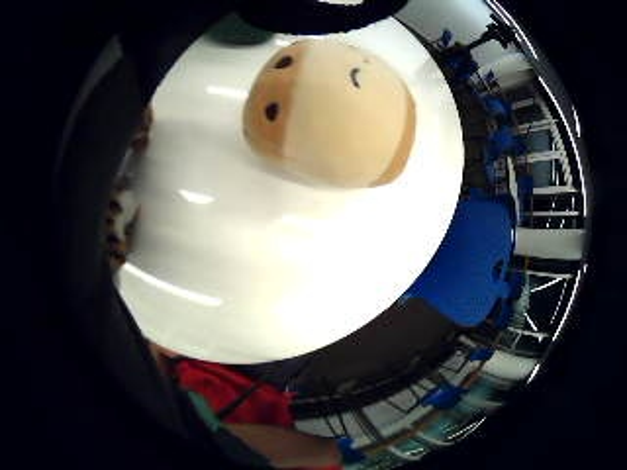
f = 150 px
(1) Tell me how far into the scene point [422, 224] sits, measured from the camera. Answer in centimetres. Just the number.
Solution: 18.8
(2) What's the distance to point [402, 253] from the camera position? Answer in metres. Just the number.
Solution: 0.175
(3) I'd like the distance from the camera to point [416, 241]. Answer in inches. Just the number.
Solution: 7.2
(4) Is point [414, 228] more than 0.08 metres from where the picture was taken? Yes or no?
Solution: yes
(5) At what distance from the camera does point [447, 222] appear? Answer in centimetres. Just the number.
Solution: 21.8
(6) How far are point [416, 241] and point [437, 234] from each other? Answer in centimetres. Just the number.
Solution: 6.8
